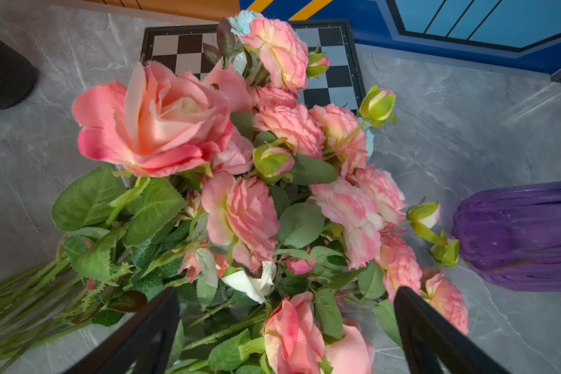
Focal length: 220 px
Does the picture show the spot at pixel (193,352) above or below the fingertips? Below.
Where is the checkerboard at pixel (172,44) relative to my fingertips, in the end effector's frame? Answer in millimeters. Left: 172 mm / up: 101 mm / forward: 307 mm.
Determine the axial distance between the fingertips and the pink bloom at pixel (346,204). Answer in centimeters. 8.4 cm.
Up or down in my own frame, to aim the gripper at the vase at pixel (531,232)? Down.
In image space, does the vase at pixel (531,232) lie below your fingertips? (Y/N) N.
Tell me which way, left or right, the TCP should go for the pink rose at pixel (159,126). Left.
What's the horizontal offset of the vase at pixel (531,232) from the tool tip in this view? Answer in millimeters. Right: 226 mm.
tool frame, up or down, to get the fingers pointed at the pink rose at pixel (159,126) Up.
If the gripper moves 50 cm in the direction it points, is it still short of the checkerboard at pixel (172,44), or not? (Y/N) N.
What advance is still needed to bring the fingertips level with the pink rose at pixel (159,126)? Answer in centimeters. 4.9 cm.
